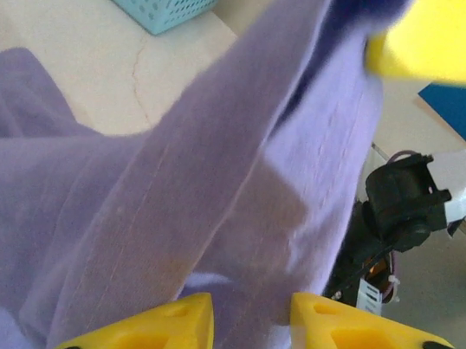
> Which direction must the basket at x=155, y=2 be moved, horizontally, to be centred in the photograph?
Right.
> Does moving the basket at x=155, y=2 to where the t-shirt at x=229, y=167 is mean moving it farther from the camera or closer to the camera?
Closer.
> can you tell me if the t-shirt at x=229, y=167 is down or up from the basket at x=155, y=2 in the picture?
Down.
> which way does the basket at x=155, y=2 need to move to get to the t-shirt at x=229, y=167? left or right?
Right.
